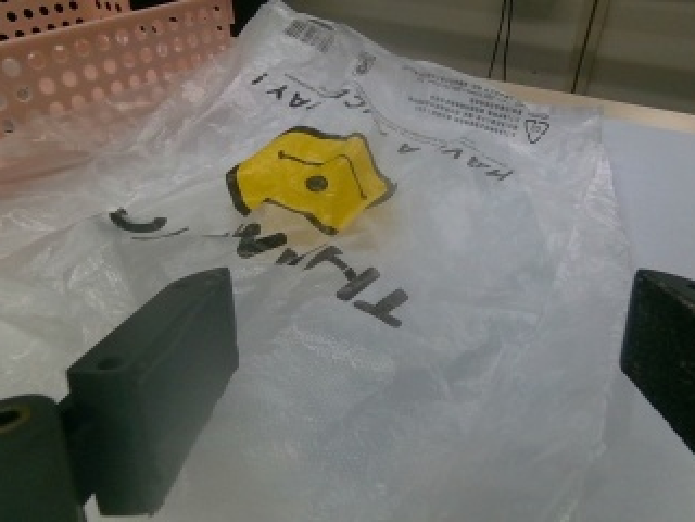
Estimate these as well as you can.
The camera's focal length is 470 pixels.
- Compute the depth of pixel x=422, y=46 in camera coordinates.
- About 151.2 cm
- Camera distance of pixel x=474, y=473?
- About 15.6 cm
- How do pixel x=148, y=316 and pixel x=472, y=479 compare, which is closer to the camera?
- Pixel x=148, y=316
- What's the distance to pixel x=203, y=316 from the camera position?
- About 8.5 cm
- distance from camera to pixel x=150, y=377?
- About 6.7 cm
- Tell me the distance between the camera and pixel x=448, y=181.
- About 28.7 cm
